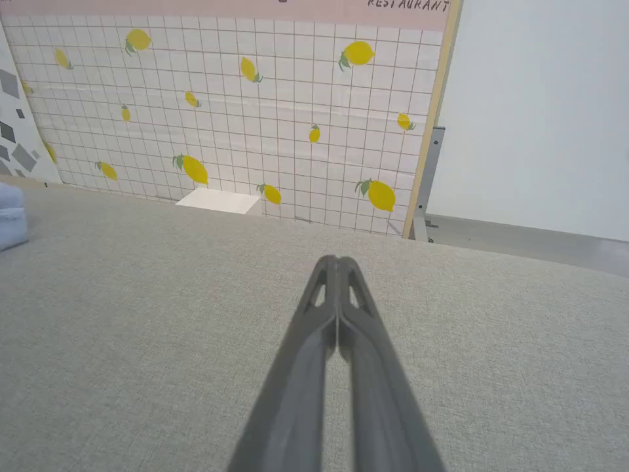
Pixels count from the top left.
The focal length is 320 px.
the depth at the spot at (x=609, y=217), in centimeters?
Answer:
98.5 centimeters, roughly.
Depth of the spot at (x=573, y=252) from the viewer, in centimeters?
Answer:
Depth: 107.4 centimeters.
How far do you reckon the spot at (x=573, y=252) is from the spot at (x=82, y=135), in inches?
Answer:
Estimated: 68.0 inches.
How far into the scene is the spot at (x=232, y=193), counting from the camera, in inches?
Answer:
Around 41.8 inches.
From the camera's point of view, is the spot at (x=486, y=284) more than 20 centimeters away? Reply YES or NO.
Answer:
YES
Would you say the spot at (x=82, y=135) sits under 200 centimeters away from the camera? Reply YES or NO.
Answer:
YES
